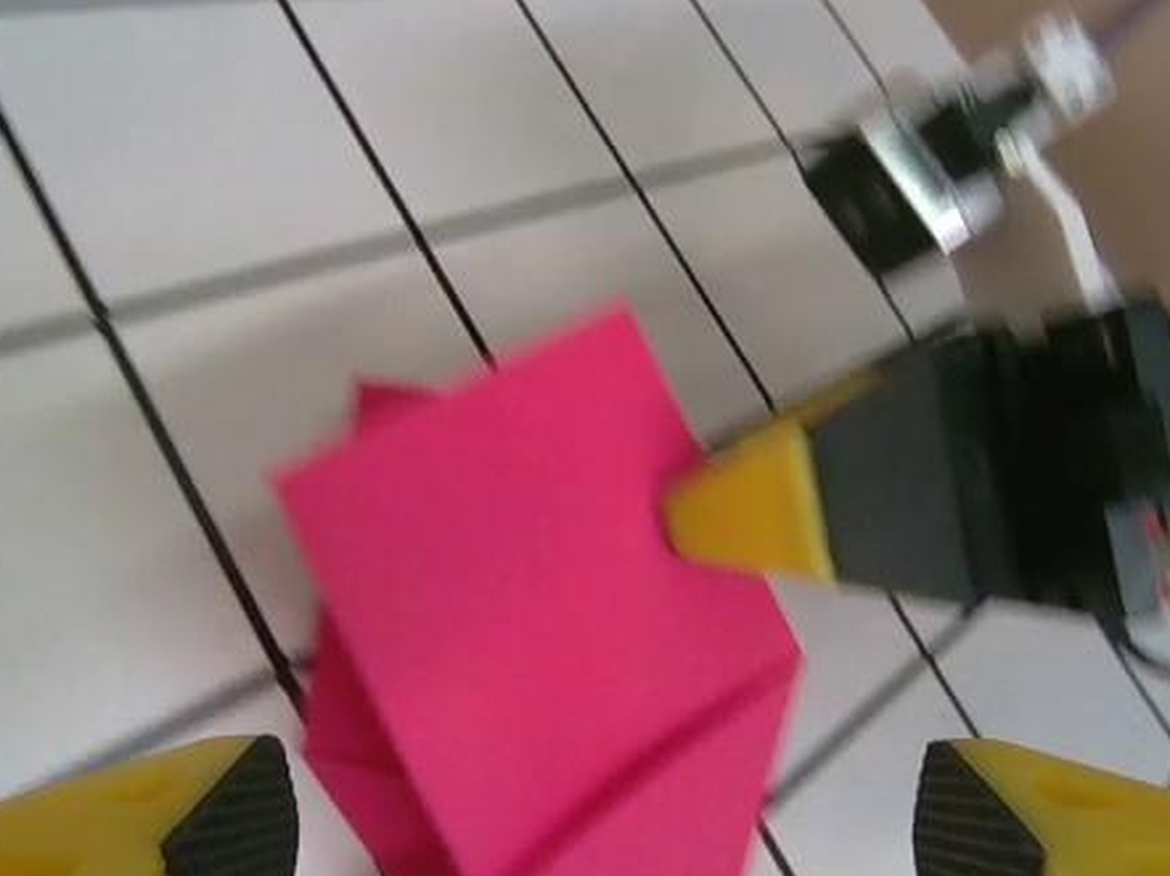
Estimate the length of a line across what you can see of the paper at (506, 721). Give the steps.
True size: about 11.3 cm
Opposite edges: (337, 806), (772, 588)
Size in pixels = sqrt((772 - 337)^2 + (806 - 588)^2) = 487 px
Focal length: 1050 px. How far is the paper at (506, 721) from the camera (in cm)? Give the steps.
Distance from the camera = focal length * true size / size in pixels = 1050 * 11.3 / 487 = 24.4 cm
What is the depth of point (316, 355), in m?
0.290
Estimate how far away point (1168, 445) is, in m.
0.208
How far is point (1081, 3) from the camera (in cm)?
61.0
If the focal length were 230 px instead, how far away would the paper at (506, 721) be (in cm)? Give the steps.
Distance from the camera = focal length * true size / size in pixels = 230 * 11.3 / 487 = 5.3 cm
